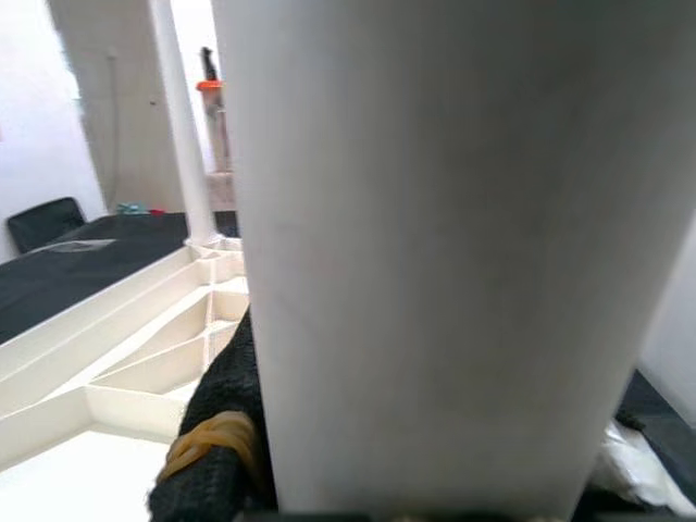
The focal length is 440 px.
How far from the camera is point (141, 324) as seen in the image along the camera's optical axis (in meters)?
0.449

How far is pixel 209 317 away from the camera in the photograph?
1.456 ft

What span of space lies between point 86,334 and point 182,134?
282 millimetres

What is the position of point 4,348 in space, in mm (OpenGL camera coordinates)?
(-292, -76, -373)

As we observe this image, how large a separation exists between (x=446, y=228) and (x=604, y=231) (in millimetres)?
18

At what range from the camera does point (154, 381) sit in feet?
1.129

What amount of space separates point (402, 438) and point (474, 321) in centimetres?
2.2

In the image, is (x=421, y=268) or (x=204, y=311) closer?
(x=421, y=268)

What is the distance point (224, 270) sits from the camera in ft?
1.853

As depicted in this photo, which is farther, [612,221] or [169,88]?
[169,88]

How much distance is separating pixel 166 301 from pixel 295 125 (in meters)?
0.491

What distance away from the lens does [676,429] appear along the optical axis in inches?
11.78

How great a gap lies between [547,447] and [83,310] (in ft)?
1.594

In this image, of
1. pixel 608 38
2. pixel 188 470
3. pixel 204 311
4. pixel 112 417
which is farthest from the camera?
pixel 204 311

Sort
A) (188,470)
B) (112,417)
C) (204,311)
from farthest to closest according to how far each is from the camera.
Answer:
1. (204,311)
2. (112,417)
3. (188,470)

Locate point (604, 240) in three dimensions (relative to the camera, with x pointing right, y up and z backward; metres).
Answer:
(0.029, 0.002, -0.050)

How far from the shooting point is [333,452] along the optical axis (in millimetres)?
67

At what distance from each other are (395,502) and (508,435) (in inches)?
0.84

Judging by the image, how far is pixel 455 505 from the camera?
0.223 ft

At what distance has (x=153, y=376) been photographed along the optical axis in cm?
34.6

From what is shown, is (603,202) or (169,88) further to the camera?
(169,88)

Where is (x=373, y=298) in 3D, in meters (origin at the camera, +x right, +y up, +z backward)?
(0.003, -0.005, -0.053)

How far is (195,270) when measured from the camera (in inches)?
21.91
